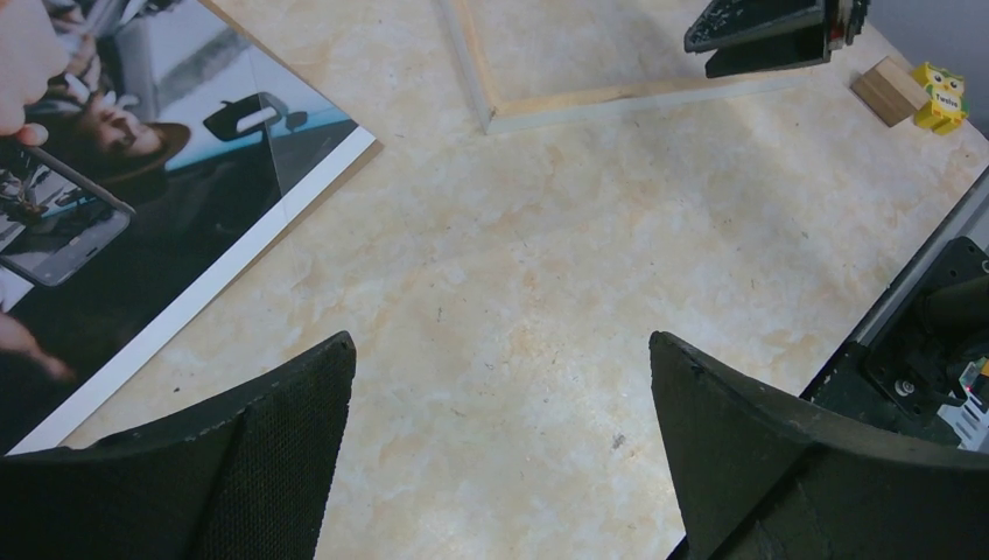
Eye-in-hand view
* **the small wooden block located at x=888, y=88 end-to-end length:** 6.1 cm.
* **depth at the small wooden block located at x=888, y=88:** 49.6 cm.
